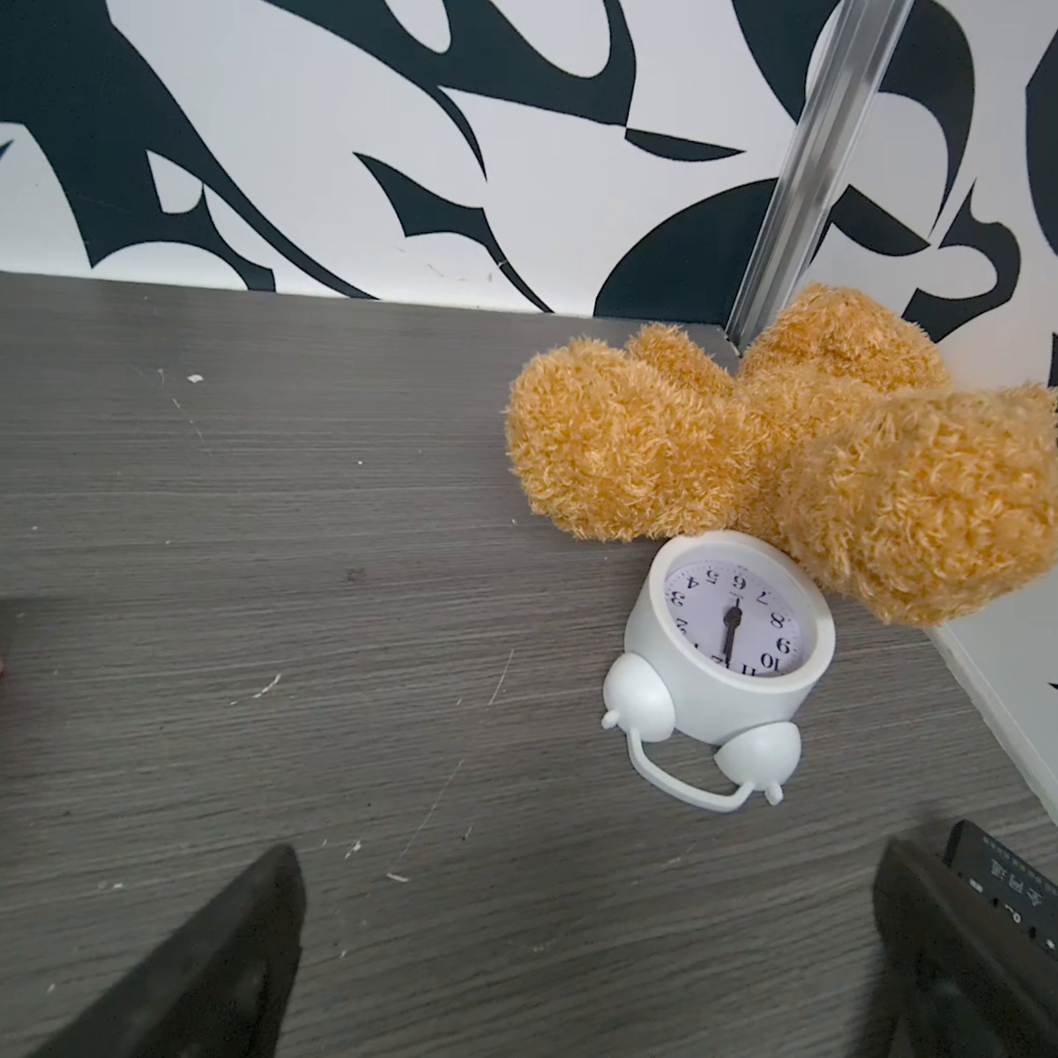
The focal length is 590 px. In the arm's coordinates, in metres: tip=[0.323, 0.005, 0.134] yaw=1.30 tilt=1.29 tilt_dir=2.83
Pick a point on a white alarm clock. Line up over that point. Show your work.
White alarm clock: at (732, 631)
Going straight down, the gripper lands at: (531, 1036)
Offset right in the picture ~ 0.076 m
Offset up in the picture ~ 0.125 m
Picture right, in the arm's axes = (cos(yaw), sin(yaw)) = (cos(1.30), sin(1.30)) = (0.267, 0.964)
Picture up, in the arm's axes = (-sin(yaw), cos(yaw)) = (-0.964, 0.267)
Move = offset right * picture right + offset up * picture up = 0.076 * (0.267, 0.964) + 0.125 * (-0.964, 0.267) = (-0.100, 0.107) m
New position = tip + move = (0.323, 0.005) + (-0.100, 0.107) = (0.223, 0.112) m
Distance to move = sqrt((-0.100)**2 + 0.107**2) = 0.146 m
Lined up before moving (within 0.02 m)? 0.146 >= 0.02, so no
